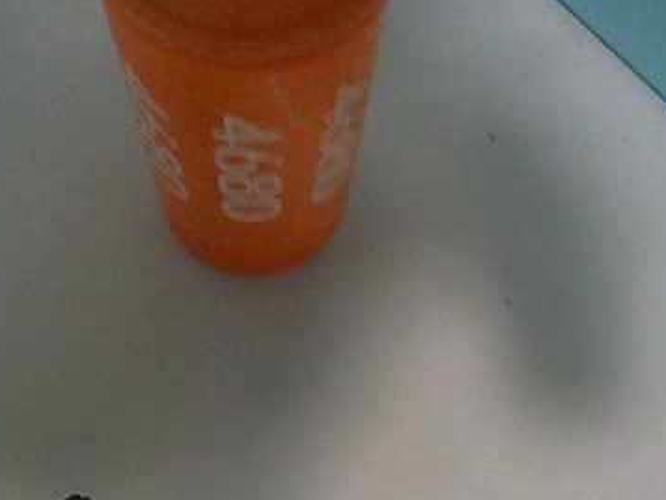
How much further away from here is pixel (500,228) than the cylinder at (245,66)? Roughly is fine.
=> Pixel (500,228) sits 8 centimetres further back.
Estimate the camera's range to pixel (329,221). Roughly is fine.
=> I'd estimate 17 centimetres.
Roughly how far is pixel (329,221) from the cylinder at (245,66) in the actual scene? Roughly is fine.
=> ~6 centimetres
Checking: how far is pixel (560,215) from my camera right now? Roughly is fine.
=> About 20 centimetres from the camera.
